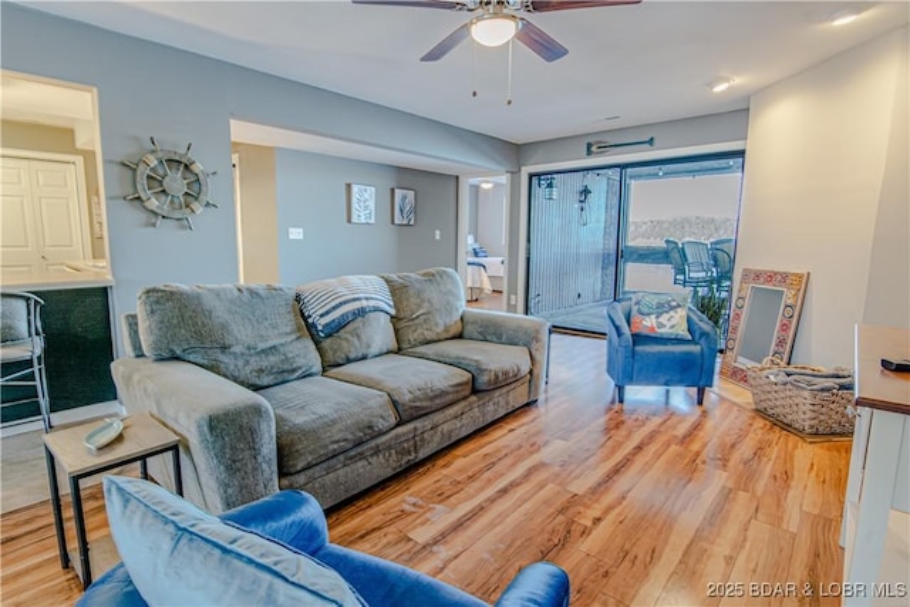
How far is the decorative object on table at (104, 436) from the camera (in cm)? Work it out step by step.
Endpoints: (87, 447), (123, 419)
Real size ≈ 16.2 cm
Size in pixels = sqrt((123 - 87)^2 + (447 - 419)^2) = 46 px
Focal length ≈ 450 px
Depth = focal length * real size / size in pixels = 450 * 16.2 / 46 = 158.5 cm
